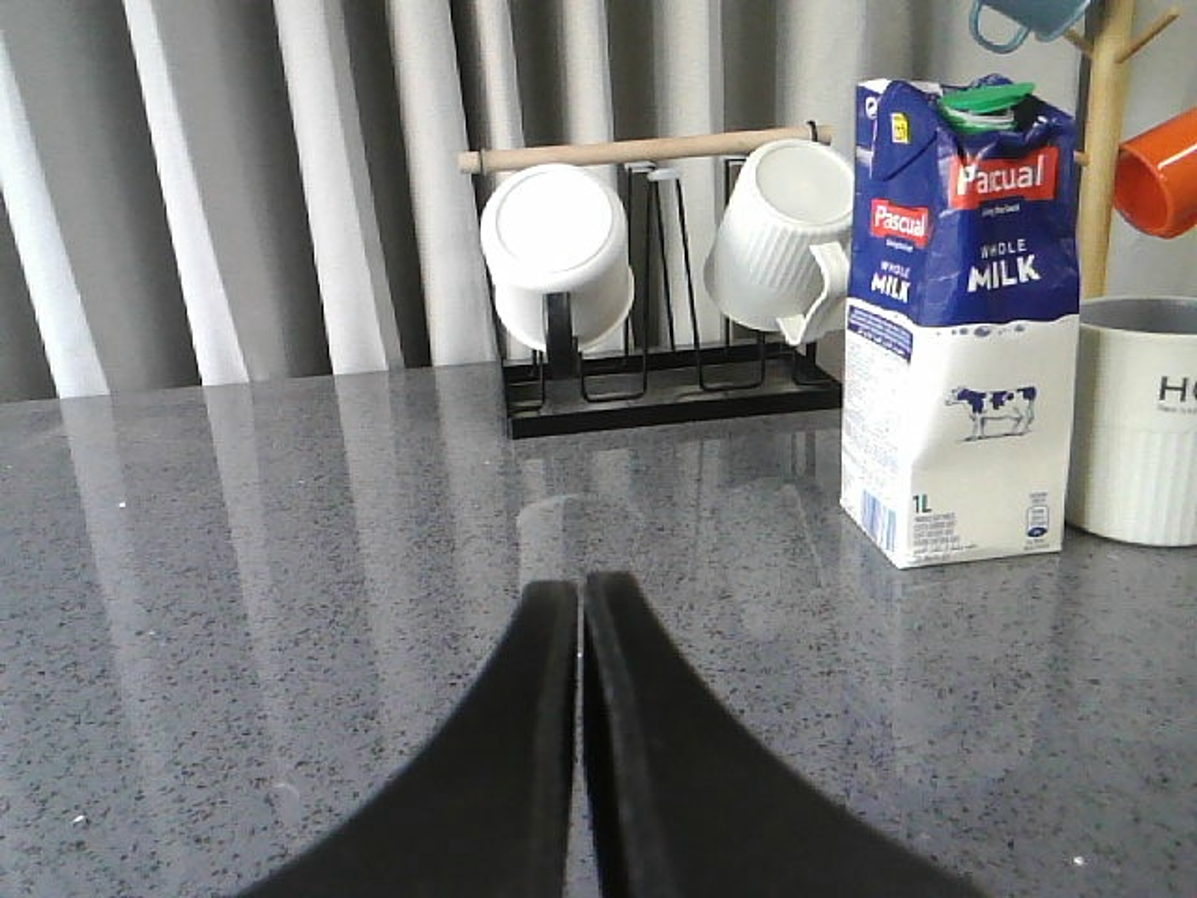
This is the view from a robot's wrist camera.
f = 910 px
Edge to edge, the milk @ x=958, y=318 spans 0.10 m.
